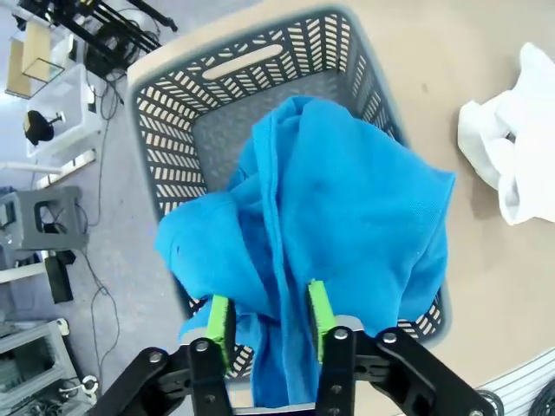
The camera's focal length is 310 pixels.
Query: closer to camera: the surface at [284, 95] or the white tops seen at [519, 147]?
Result: white tops seen at [519, 147]
Query: distance camera the surface at [19, 316]
Use m. A rough figure will do.
Result: 1.68
Query: How much distance separates the camera from the surface at [231, 165], in m? A rough figure will do.
Result: 0.37
Query: what depth is the surface at [480, 320] at
Use m. A rough figure will do.
Result: 0.32
